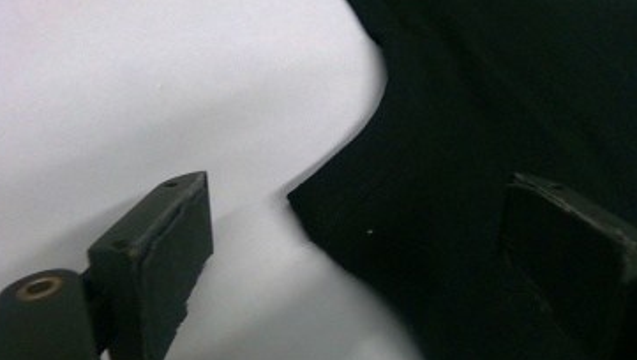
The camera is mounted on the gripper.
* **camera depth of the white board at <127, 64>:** 128 millimeters
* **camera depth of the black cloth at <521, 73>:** 176 millimeters
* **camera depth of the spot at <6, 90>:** 114 millimeters
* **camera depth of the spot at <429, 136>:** 143 millimeters
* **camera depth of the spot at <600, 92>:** 186 millimeters
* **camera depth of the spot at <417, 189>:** 131 millimeters
